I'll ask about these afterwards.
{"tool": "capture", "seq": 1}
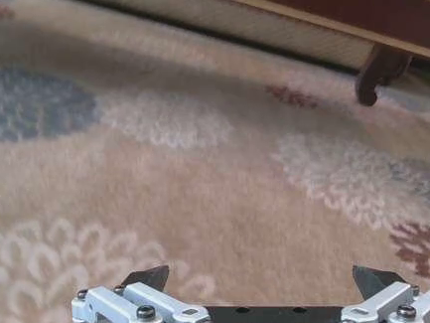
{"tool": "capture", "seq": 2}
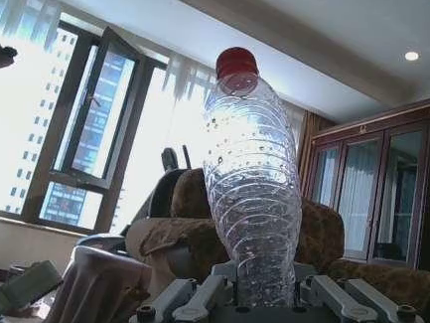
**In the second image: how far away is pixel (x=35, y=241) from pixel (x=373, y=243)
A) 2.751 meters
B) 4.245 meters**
A)

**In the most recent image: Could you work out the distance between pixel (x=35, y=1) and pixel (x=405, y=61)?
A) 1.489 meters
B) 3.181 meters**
B)

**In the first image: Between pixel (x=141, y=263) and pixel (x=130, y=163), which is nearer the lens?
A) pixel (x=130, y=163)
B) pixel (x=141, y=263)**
B)

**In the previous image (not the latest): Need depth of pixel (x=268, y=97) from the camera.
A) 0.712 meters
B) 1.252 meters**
B)

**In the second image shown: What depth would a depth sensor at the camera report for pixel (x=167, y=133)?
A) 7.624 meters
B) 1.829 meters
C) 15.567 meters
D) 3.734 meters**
D)

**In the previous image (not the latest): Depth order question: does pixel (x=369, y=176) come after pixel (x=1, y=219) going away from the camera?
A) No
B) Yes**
B)

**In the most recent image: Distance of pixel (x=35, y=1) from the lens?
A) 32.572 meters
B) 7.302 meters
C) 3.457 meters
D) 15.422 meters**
C)

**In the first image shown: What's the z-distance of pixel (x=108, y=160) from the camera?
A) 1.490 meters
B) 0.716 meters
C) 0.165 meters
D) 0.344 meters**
B)

